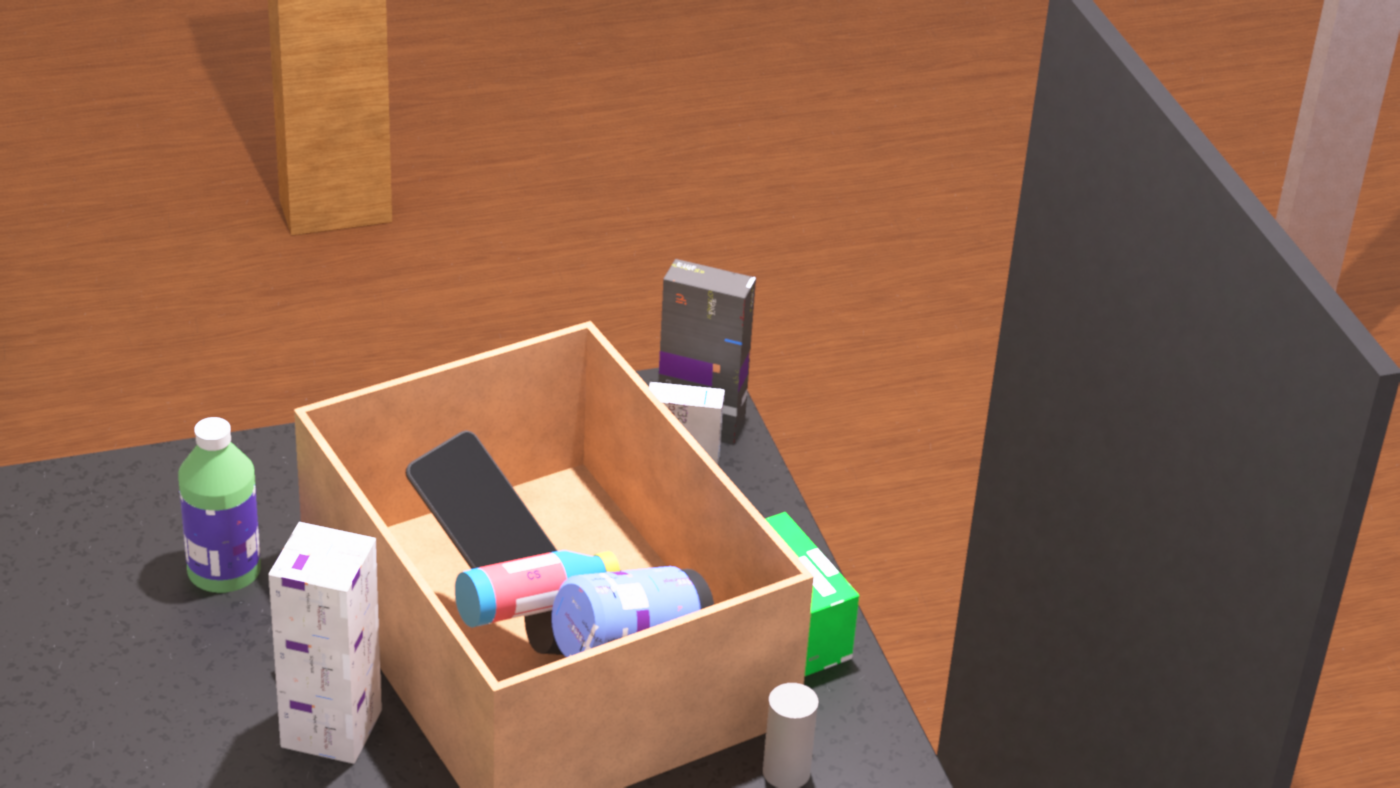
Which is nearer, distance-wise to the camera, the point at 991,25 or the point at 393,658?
the point at 393,658

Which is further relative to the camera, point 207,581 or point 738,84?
point 738,84

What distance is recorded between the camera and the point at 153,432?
3.822 m

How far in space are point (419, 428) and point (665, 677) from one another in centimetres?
39.5

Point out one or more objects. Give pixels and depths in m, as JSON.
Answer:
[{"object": "bottle", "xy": [219, 511], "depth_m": 2.350}, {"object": "jar", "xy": [623, 604], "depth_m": 2.179}]

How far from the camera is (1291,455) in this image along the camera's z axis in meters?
2.246

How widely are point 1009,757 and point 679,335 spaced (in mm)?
748

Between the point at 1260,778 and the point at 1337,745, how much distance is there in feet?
3.601

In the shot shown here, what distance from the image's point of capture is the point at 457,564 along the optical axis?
245.1cm

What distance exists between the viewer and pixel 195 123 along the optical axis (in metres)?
4.474

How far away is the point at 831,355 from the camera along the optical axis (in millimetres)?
4048

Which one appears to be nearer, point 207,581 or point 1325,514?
point 1325,514

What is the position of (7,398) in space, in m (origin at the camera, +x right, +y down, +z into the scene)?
(-1.017, 0.007, 3.867)

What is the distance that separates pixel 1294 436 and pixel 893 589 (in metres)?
1.437

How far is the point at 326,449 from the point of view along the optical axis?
7.585ft

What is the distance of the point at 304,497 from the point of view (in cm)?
240.3

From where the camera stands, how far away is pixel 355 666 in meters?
2.193

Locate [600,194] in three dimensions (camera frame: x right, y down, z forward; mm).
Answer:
(-165, -331, 4365)
